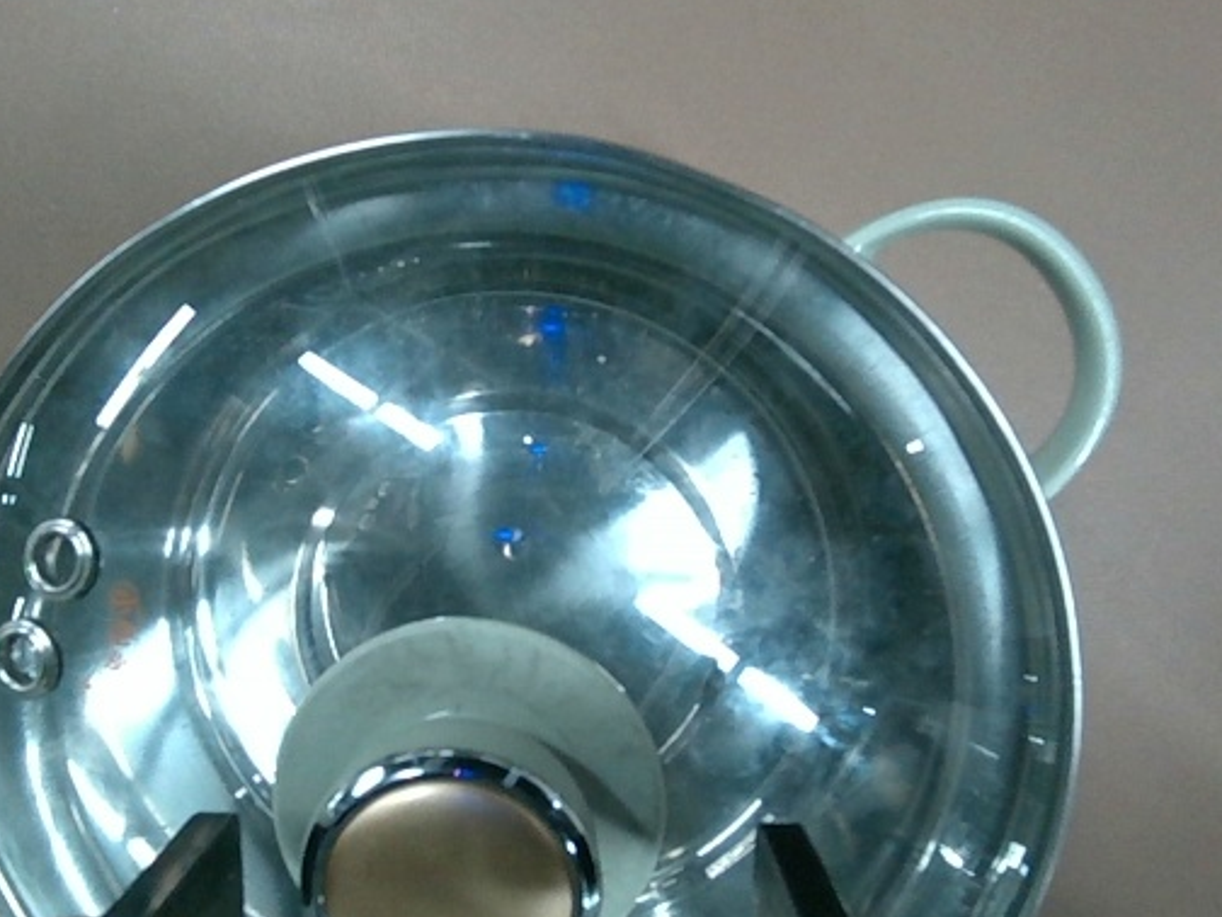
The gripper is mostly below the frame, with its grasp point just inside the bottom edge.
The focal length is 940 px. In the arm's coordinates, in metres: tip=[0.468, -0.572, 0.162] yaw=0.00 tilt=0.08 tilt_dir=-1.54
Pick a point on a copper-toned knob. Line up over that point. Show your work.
Copper-toned knob: at (449, 872)
Going straight down, the gripper lands at: (499, 877)
Gap right in the picture ≈ -0.005 m
Gap up in the picture ≈ 0.015 m
Picture right, in the arm's axes = (cos(yaw), sin(yaw)) = (cos(0.00), sin(0.00)) = (1.000, 0.000)
Picture up, in the arm's axes = (-sin(yaw), cos(yaw)) = (0.000, 1.000)
Move = gap right × picture right + gap up × picture up = -0.005 × (1.000, 0.000) + 0.015 × (0.000, 1.000) = (-0.005, 0.015) m
New position = tip + move = (0.468, -0.572) + (-0.005, 0.015) = (0.463, -0.557) m
Length of the move = √((-0.005)² + 0.015²) = 0.016 m
Lined up to begin with (within 0.02 m)? 0.016 < 0.02, so yes
